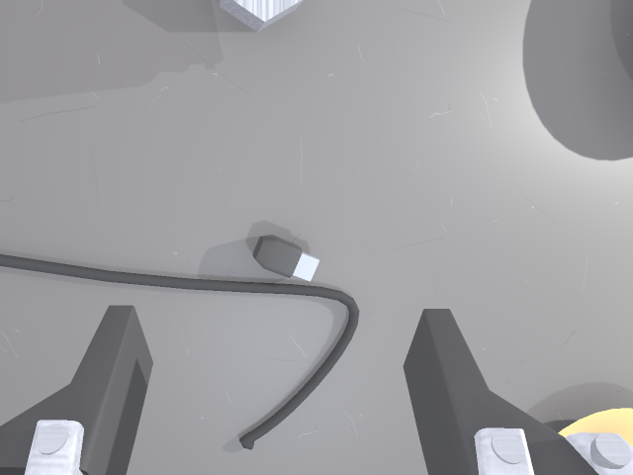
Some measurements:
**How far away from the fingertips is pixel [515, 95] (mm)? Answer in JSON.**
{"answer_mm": 241}

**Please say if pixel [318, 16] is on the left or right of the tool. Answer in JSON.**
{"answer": "right"}

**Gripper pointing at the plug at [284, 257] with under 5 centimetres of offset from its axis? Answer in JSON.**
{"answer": false}

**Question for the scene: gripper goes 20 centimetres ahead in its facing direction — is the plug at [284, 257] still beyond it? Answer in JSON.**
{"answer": false}

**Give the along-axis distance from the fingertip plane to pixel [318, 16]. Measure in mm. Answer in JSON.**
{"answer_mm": 192}

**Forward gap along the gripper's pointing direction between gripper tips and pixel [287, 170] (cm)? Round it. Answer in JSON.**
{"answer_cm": 15}

